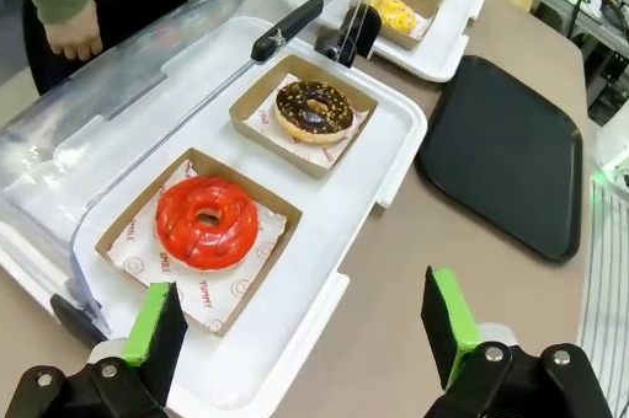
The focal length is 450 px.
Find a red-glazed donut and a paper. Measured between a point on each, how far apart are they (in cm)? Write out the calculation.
Red-glazed donut: at (198, 244), depth ≈ 37.4 cm
Paper: at (212, 295), depth ≈ 37.7 cm
Offset across the image ≈ 4.9 cm
Depth offset = 37.7 - 37.4 = 0.3 cm
Straight-line distance = √(offset across the image² + depth offset²) = √(4.9² + 0.3²) = 4.9 cm
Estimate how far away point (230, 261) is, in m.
0.381
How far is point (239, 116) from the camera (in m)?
0.498
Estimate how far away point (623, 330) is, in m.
0.596
